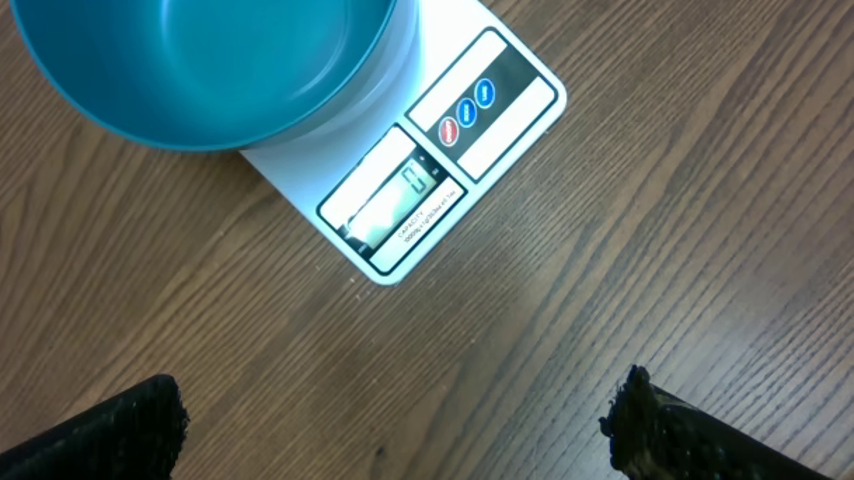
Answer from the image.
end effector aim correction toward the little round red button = 23 mm to the right / 18 mm up
